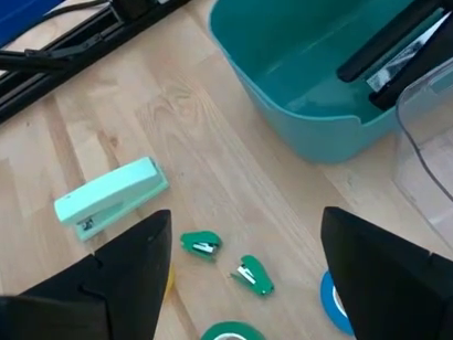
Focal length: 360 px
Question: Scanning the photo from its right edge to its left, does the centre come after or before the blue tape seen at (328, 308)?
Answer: after

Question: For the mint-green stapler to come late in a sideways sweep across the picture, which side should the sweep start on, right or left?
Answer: right

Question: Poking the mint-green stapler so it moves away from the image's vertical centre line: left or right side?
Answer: right

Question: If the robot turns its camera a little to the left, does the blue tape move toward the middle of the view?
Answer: no

